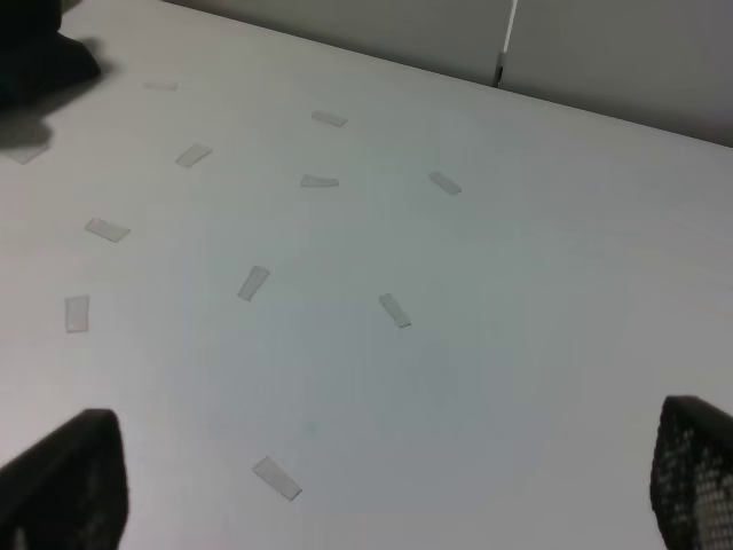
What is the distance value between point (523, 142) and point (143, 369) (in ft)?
1.271

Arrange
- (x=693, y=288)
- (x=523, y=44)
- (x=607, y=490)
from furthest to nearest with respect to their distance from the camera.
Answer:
1. (x=523, y=44)
2. (x=693, y=288)
3. (x=607, y=490)

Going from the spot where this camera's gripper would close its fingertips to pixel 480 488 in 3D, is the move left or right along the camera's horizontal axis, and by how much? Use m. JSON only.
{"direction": "right", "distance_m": 0.062}

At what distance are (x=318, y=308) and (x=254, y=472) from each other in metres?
0.127

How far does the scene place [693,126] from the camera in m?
0.667

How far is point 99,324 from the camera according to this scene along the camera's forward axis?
0.465m

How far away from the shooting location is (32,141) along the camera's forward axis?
59.0cm

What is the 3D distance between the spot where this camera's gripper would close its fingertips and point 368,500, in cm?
29.2

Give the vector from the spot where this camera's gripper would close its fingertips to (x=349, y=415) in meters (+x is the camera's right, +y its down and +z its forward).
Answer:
(-0.014, 0.056, 0.312)

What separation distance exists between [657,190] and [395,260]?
0.811 ft

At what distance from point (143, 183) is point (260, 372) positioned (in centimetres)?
21.0

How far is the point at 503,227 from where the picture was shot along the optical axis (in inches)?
21.97

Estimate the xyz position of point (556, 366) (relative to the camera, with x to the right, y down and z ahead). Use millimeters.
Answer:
(125, 60, 469)

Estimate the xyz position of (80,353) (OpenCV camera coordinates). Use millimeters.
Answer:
(-184, 49, 449)

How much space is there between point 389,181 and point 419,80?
16.1cm

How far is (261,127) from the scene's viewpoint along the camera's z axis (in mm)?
625

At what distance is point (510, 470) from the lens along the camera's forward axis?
414 mm

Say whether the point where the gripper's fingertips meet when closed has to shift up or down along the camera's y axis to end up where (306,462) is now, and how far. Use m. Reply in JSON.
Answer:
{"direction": "down", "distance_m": 0.079}

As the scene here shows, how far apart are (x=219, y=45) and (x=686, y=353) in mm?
522

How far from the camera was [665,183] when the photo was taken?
0.609 metres

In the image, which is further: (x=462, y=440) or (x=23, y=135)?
(x=23, y=135)

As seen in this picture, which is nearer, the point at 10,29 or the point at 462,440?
the point at 462,440

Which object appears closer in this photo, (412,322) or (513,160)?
(412,322)

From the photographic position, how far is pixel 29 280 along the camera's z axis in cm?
48.6

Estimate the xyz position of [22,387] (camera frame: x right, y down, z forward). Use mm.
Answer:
(-211, 68, 429)

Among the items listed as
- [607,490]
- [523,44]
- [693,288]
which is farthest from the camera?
[523,44]

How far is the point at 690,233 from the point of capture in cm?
56.8
